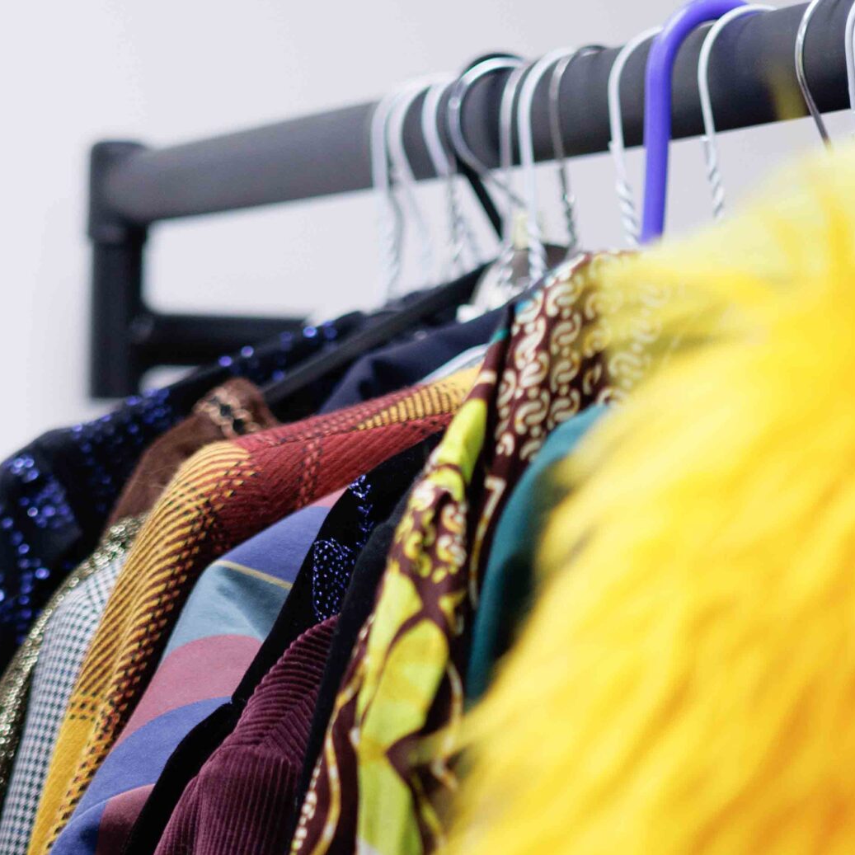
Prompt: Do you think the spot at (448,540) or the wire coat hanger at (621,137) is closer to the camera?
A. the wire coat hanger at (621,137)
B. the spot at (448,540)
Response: B

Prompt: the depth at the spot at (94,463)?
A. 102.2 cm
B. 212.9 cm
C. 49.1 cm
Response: A

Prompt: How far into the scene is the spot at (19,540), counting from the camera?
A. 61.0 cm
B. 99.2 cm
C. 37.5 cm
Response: B

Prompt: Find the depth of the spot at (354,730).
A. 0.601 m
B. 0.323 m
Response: A

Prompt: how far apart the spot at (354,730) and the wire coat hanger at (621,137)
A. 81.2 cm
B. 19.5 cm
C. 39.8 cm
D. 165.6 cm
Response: C

